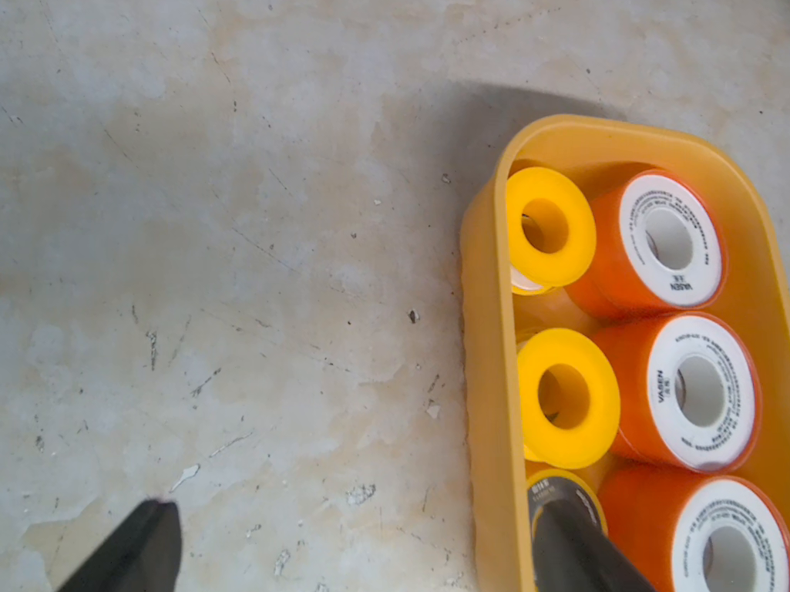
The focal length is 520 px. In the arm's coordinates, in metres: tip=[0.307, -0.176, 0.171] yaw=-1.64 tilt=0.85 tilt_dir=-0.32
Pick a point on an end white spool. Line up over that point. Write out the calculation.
End white spool: pixel (670, 237)
Where the gripper would land: (276, 465)
Offset right in the image ≈ 0.200 m
Offset up in the image ≈ 0.107 m
Image right, in the arm's axes = (cos(yaw), sin(yaw)) = (cos(-1.64), sin(-1.64)) = (-0.069, -0.998)
Image up, in the arm's axes = (-sin(yaw), cos(yaw)) = (0.998, -0.069)
Move = offset right · image right + offset up · image up = 0.200 · (-0.069, -0.998) + 0.107 · (0.998, -0.069) = (0.093, -0.207) m
Target = tip + move = (0.307, -0.176) + (0.093, -0.207) = (0.400, -0.383) m
Length of the move = √(0.093² + (-0.207)²) = 0.227 m
Lined up before moving (within 0.02 m)? 0.227 ≥ 0.02, so no
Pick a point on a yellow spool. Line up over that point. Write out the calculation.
Yellow spool: pixel (552, 223)
Where the gripper would land: (276, 465)
Offset right in the image ≈ 0.132 m
Offset up in the image ≈ 0.109 m
Image right, in the arm's axes = (cos(yaw), sin(yaw)) = (cos(-1.64), sin(-1.64)) = (-0.069, -0.998)
Image up, in the arm's axes = (-sin(yaw), cos(yaw)) = (0.998, -0.069)
Move = offset right · image right + offset up · image up = 0.132 · (-0.069, -0.998) + 0.109 · (0.998, -0.069) = (0.100, -0.139) m
Target = tip + move = (0.307, -0.176) + (0.100, -0.139) = (0.407, -0.315) m
Length of the move = √(0.100² + (-0.139)²) = 0.171 m
Lined up before moving (within 0.02 m)? 0.171 ≥ 0.02, so no
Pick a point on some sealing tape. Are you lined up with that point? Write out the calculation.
Sealing tape: pixel (695, 529)
Where the gripper would land: (276, 465)
Offset right in the image ≈ 0.175 m
Offset up in the image ≈ -0.023 m
Image right, in the arm's axes = (cos(yaw), sin(yaw)) = (cos(-1.64), sin(-1.64)) = (-0.069, -0.998)
Image up, in the arm's axes = (-sin(yaw), cos(yaw)) = (0.998, -0.069)
Move = offset right · image right + offset up · image up = 0.175 · (-0.069, -0.998) + (-0.023) · (0.998, -0.069) = (-0.035, -0.173) m
Target = tip + move = (0.307, -0.176) + (-0.035, -0.173) = (0.272, -0.349) m
Length of the move = √((-0.035)² + (-0.173)²) = 0.177 m
Lined up (within 0.02 m)? 0.177 ≥ 0.02, so no
